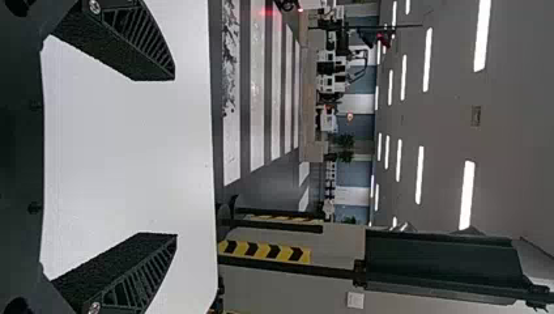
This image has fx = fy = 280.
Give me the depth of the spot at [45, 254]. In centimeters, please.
About 27.7cm.
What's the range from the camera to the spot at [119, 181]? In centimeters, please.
About 36.5cm.
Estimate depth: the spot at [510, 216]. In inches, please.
About 110.2in.
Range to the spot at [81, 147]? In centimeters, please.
About 31.0cm.
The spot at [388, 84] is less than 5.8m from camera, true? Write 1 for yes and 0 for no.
0
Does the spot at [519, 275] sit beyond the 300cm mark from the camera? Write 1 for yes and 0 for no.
0
